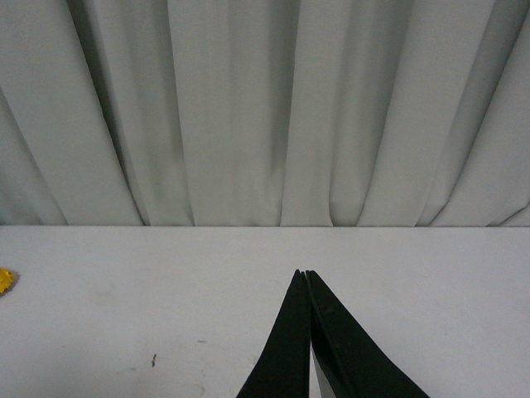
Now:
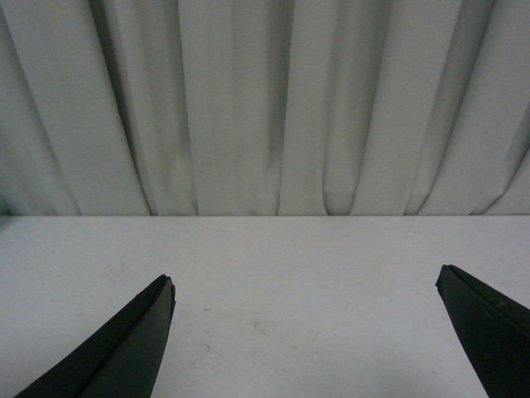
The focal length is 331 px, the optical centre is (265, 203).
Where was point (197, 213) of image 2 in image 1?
[193, 223]
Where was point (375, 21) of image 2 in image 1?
[394, 15]
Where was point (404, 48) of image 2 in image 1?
[428, 47]
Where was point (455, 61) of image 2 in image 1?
[485, 62]
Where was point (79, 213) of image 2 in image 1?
[66, 222]
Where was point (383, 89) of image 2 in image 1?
[401, 93]
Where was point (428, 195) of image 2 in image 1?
[444, 206]
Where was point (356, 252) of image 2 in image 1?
[365, 270]
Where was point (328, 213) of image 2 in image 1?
[334, 224]
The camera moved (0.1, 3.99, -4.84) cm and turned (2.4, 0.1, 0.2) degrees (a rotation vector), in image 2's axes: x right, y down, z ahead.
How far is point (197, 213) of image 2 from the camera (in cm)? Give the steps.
In image 1: (193, 223)
Lens distortion: small
Without the rotation = (193, 223) rotated by (-2.4, -0.1, -0.2) degrees = (192, 237)
Shift in y = 237 − 213 = 24 px
Pixels from centre = 237 − 203 = 34 px
Depth = (focal length × move down − pixels from centre × move ahead) / shift = (331 × 3.99 − 34 × (-4.84)) / 24 = (1320.69 − (-164.56)) / 24 = 1485.25 / 24 = 61.9 cm
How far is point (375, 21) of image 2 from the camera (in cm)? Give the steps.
In image 1: (394, 15)
Lens distortion: small
Without the rotation = (394, 15) rotated by (-2.4, -0.1, -0.2) degrees = (390, 33)
Shift in x = 390 − 375 = 15 px
Pixels from centre = 390 − 265 = 125 px
Depth = (focal length × move right − pixels from centre × move ahead) / shift = (331 × 0.1 − 125 × (-4.84)) / 15 = (33.1 − (-605)) / 15 = 638.1 / 15 = 42.5 cm
